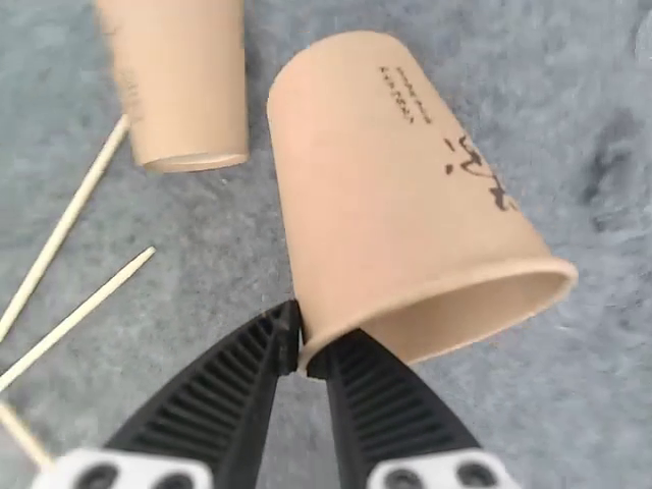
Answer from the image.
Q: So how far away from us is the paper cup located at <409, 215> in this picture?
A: The depth is 0.11 m.
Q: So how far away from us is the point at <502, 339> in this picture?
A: The depth is 0.26 m.
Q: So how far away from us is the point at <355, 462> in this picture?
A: The depth is 0.08 m.
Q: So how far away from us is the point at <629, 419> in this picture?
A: The depth is 0.26 m.
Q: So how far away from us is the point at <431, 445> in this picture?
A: The depth is 0.08 m.
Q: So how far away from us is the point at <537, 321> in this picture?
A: The depth is 0.26 m.
